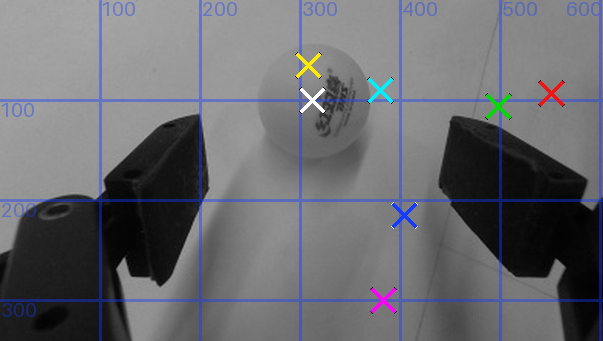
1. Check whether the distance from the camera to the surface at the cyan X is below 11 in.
Yes.
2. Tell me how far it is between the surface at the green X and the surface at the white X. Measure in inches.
4.2 in.
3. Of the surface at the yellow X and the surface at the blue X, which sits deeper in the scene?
The surface at the blue X.
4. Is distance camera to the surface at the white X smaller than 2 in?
No.
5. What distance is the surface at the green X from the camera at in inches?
6.1 in.
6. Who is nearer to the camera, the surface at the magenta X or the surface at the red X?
The surface at the magenta X.
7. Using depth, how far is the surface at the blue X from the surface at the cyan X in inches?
2.4 in.
